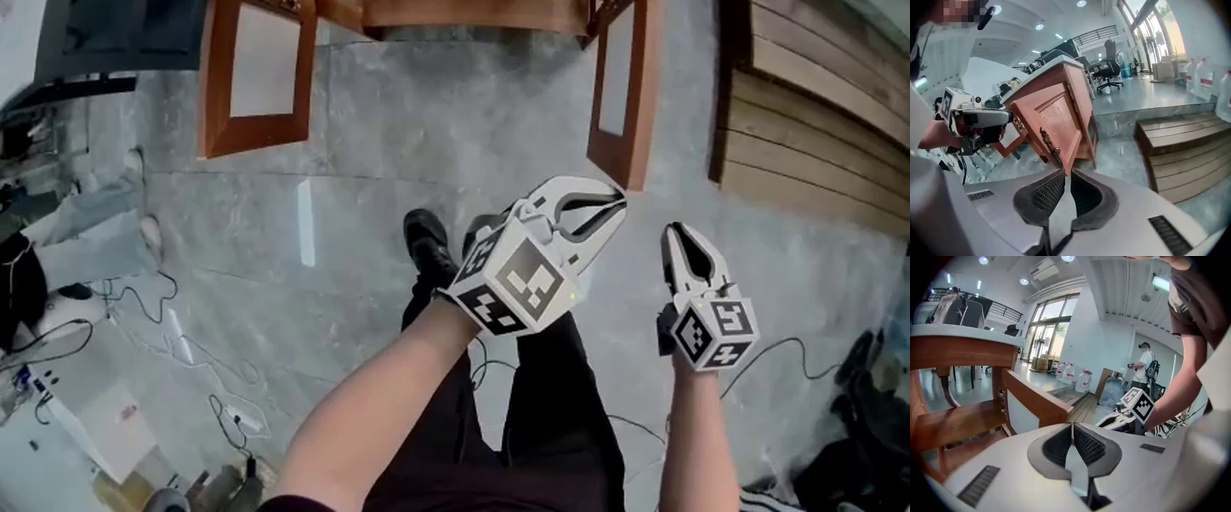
<question>Judging by depth only, is the point at column 1071, row 93 nearer to the viewer than the point at column 1008, row 167?</question>
<answer>Yes.</answer>
<question>Depth estimate for the point at column 1119, row 134, please. Tell me briefly.</question>
<answer>31.2 inches from the camera.</answer>
<question>Between the point at column 1122, row 140 and the point at column 1009, row 139, which is at greater depth? Tell me briefly.</question>
<answer>The point at column 1122, row 140 is the farther one.</answer>
<question>depth of the point at column 1025, row 150
Tell me briefly.</question>
<answer>Around 50.8 inches.</answer>
